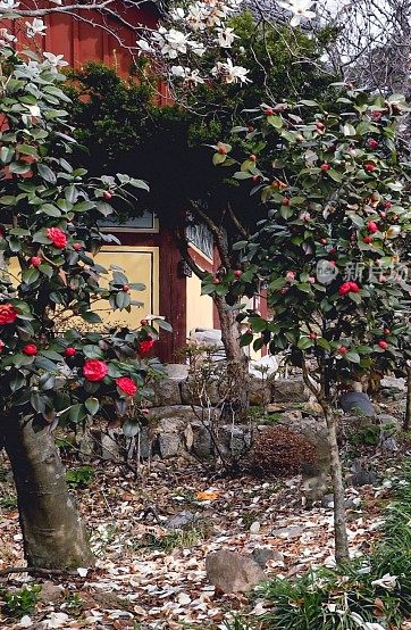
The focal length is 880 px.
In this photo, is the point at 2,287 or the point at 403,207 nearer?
the point at 2,287

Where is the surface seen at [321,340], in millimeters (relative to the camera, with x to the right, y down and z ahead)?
(540, 117, 4095)

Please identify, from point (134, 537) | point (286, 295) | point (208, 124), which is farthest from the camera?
point (208, 124)

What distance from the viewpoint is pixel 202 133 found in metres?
7.08

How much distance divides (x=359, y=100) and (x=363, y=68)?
361cm

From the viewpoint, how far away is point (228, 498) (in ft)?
21.7

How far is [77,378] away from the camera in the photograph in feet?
11.3

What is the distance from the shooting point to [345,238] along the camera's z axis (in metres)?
4.21

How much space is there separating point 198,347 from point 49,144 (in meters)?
4.86

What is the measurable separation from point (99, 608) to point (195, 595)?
19.3 inches

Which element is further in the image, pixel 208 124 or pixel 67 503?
pixel 208 124

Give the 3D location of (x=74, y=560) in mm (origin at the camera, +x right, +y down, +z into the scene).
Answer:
(-685, 1275, 4653)

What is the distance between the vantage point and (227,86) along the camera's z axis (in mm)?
7109

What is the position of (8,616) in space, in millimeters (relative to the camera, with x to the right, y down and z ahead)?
(-913, 1395, 4140)

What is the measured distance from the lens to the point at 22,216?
12.2ft

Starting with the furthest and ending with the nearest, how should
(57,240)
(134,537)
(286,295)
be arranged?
(134,537)
(286,295)
(57,240)

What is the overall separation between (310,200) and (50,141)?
1238 millimetres

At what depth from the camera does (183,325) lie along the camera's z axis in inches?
346

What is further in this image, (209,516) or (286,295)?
(209,516)

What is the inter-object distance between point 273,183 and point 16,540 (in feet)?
10.0

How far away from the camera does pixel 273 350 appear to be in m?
4.19

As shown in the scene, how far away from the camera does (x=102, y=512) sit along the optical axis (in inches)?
251

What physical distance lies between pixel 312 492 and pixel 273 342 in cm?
252
